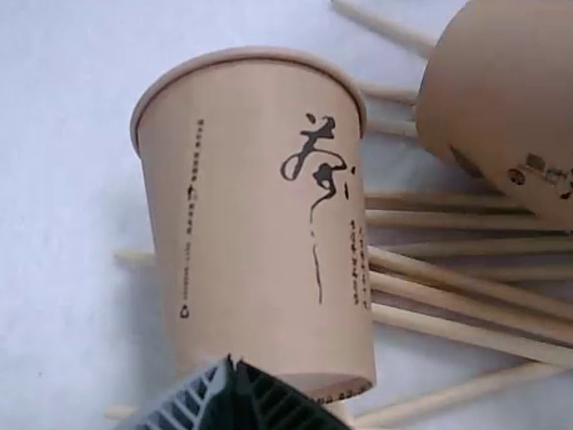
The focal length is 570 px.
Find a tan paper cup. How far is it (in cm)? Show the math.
Location: (247, 133)
Edge pixels: (244, 48), (258, 365)
Span in pixels = √((258 − 244)² + (365 − 48)²) = 317 px
Real span ≈ 7.4 cm
Depth = focal length × real span ÷ span in pixels = 570 × 7.4 ÷ 317 = 13.3 cm
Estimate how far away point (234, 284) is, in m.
0.123
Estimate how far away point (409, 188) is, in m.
0.188
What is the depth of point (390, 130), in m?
0.197
